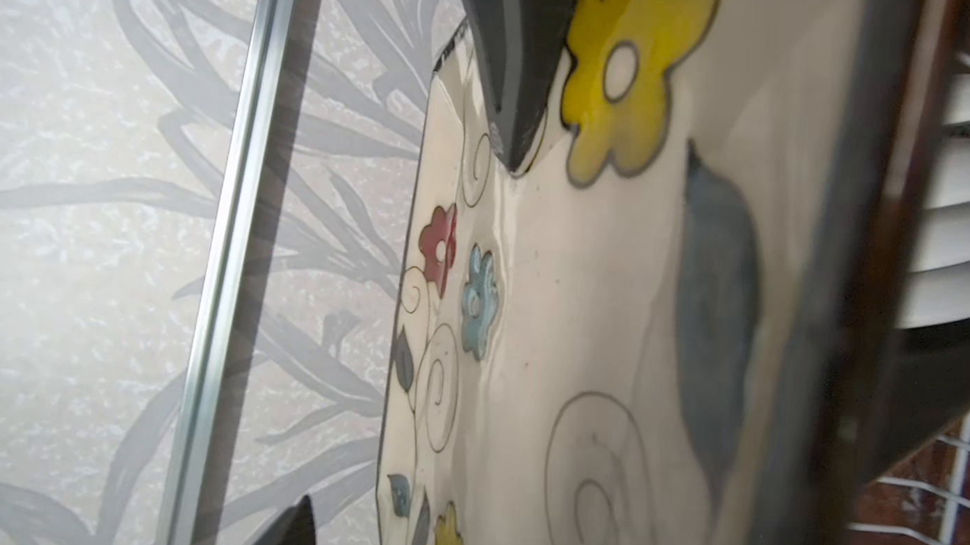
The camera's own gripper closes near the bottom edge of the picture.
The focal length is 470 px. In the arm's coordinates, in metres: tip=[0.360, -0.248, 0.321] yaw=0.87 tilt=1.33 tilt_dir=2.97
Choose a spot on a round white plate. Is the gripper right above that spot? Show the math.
Round white plate: at (954, 293)
Where the gripper would land: (536, 535)
Gap right in the image ≈ 0.036 m
Gap up in the image ≈ 0.074 m
Image right, in the arm's axes = (cos(yaw), sin(yaw)) = (cos(0.87), sin(0.87)) = (0.645, 0.764)
Image up, in the arm's axes = (-sin(yaw), cos(yaw)) = (-0.764, 0.645)
Move = gap right × image right + gap up × image up = 0.036 × (0.645, 0.764) + 0.074 × (-0.764, 0.645) = (-0.033, 0.075) m
Target = tip + move = (0.360, -0.248) + (-0.033, 0.075) = (0.327, -0.173) m
Length of the move = √((-0.033)² + 0.075²) = 0.082 m
Lined up (within 0.02 m)? 0.082 ≥ 0.02, so no
